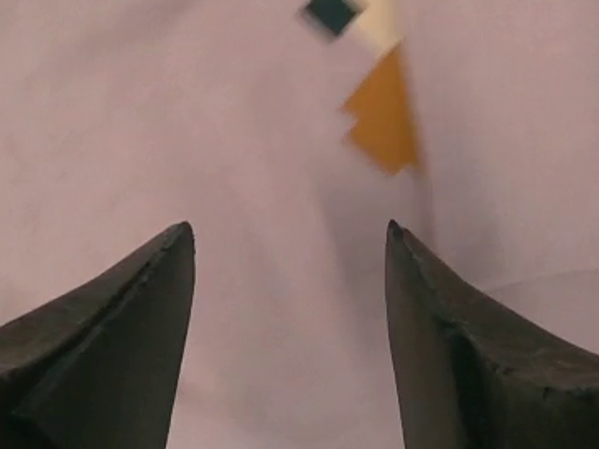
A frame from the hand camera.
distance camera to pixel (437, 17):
7.4 in
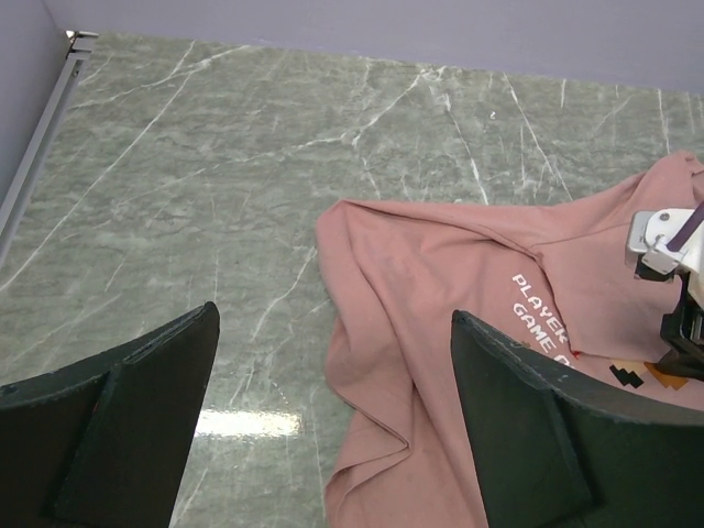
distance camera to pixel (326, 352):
15.0 in
